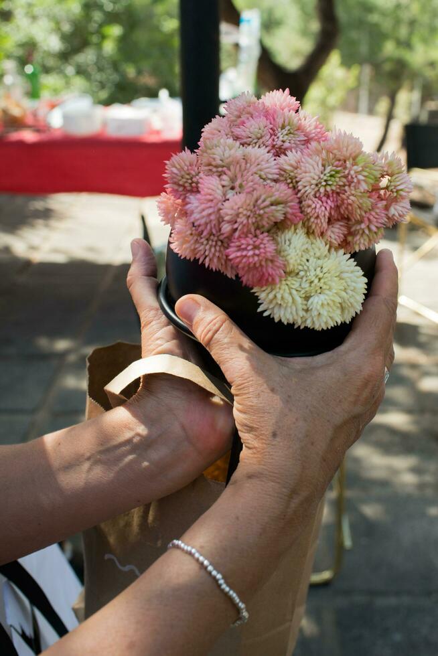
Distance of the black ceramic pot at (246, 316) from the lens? About 0.712 metres from the camera.
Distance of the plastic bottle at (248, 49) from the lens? About 2.699 metres from the camera.
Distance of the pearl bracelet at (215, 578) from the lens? About 0.631 metres from the camera.
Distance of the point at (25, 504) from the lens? About 0.734 metres from the camera.
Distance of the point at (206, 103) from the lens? About 1.496 metres from the camera.
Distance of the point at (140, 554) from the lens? About 0.764 metres from the camera.
